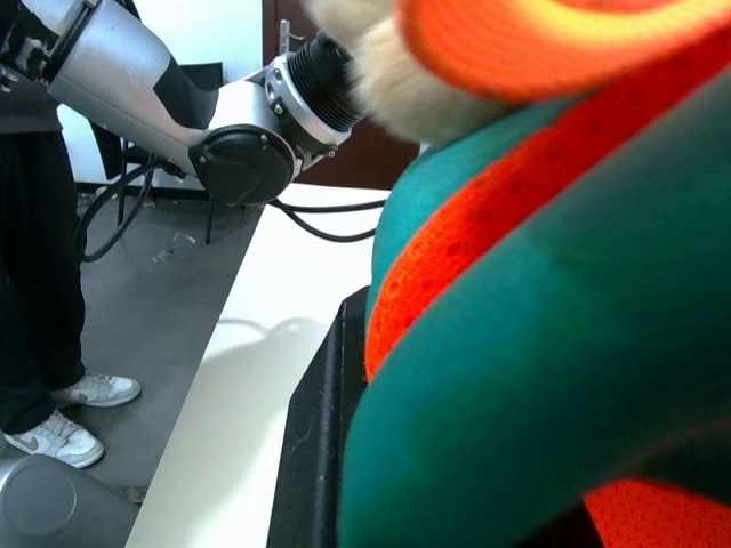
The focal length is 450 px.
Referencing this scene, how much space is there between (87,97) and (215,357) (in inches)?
7.49

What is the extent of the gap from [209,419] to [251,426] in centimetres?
2.8

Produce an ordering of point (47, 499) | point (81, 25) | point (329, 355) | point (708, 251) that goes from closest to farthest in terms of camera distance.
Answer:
point (708, 251)
point (329, 355)
point (81, 25)
point (47, 499)

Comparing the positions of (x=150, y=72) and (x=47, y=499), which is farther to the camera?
(x=47, y=499)

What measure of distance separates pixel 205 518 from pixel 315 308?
0.209m

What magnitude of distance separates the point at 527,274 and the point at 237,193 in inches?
11.03

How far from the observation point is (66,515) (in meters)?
0.352

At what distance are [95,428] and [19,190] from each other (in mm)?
639

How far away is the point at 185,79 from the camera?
27.9 centimetres

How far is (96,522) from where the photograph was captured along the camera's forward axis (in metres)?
0.368

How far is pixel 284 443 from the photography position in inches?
2.75

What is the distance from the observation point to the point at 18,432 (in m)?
1.049

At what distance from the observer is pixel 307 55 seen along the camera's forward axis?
27.0 cm

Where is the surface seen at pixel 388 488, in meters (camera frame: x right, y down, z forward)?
(0.003, 0.025, 0.051)

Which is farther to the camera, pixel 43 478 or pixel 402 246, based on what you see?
pixel 43 478

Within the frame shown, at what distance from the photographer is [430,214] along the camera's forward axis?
0.193 ft

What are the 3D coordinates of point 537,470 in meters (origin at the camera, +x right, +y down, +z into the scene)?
(0.019, 0.021, 0.048)

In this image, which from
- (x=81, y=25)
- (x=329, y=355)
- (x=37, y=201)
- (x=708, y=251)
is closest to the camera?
(x=708, y=251)

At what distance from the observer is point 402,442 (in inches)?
2.01

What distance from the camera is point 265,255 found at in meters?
0.496

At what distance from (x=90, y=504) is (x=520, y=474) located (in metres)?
0.440

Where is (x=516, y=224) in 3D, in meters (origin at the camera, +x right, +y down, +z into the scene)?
(0.019, -0.006, 0.054)

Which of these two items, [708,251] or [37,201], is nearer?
[708,251]
